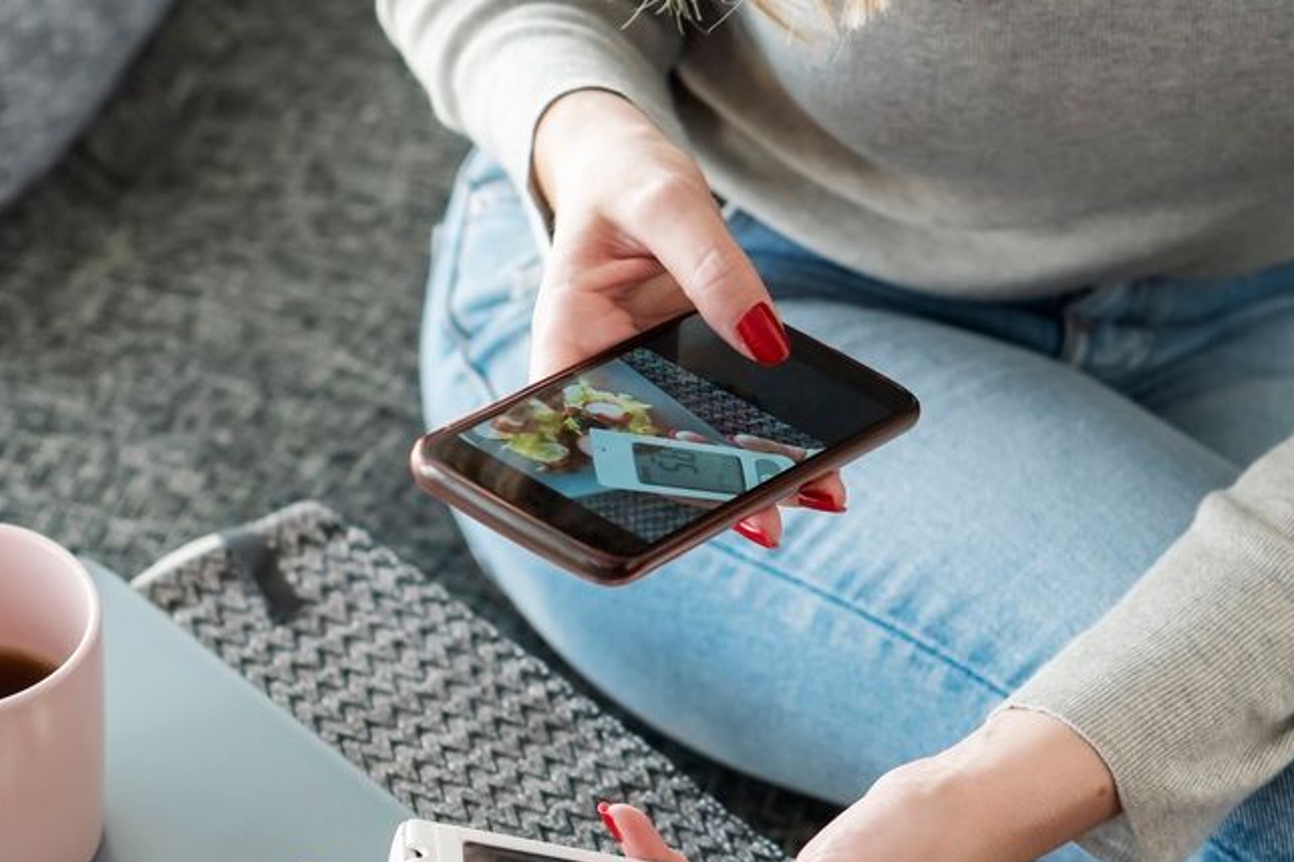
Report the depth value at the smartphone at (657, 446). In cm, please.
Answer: 89.0 cm
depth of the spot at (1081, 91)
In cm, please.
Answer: 104.1 cm
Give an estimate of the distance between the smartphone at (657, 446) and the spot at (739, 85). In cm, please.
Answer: 30.2 cm
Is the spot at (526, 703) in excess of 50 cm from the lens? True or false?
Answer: True
